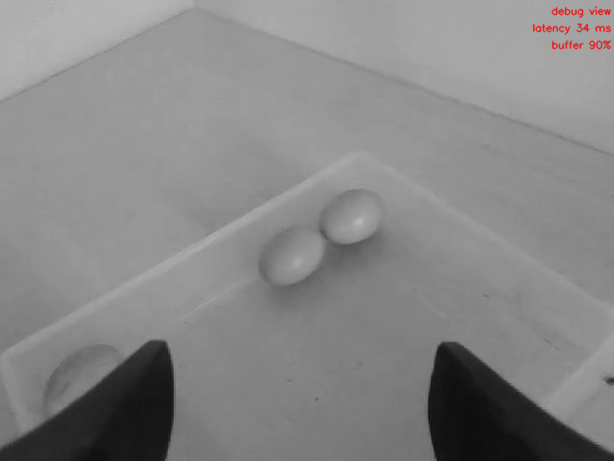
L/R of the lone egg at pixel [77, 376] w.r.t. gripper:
left
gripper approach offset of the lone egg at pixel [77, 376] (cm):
19.2
